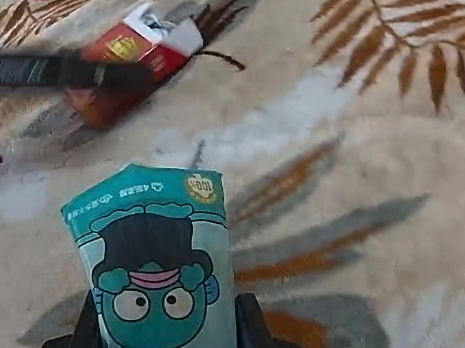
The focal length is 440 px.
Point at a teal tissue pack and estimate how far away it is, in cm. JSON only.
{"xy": [149, 230], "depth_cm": 11.0}
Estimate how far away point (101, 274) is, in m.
0.10
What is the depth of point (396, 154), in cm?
17.0
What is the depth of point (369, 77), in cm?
19.9
